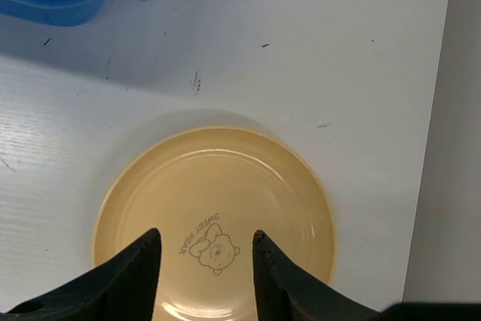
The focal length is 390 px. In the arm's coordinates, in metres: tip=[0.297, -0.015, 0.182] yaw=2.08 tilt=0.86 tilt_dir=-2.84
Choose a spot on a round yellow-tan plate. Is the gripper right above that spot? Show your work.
Round yellow-tan plate: pixel (210, 186)
Spot straight below the gripper: (168, 206)
Error right in the picture ≈ 0.034 m
Error up in the picture ≈ 0.016 m
Picture right, in the arm's axes = (cos(yaw), sin(yaw)) = (cos(2.08), sin(2.08)) = (-0.487, 0.873)
Picture up, in the arm's axes = (-sin(yaw), cos(yaw)) = (-0.873, -0.487)
Move = error right · picture right + error up · picture up = 0.034 · (-0.487, 0.873) + 0.016 · (-0.873, -0.487) = (-0.031, 0.022) m
Goal = tip + move = (0.297, -0.015) + (-0.031, 0.022) = (0.266, 0.007) m
Distance to move = √((-0.031)² + 0.022²) = 0.038 m
Lined up (within 0.02 m)? 0.038 ≥ 0.02, so no
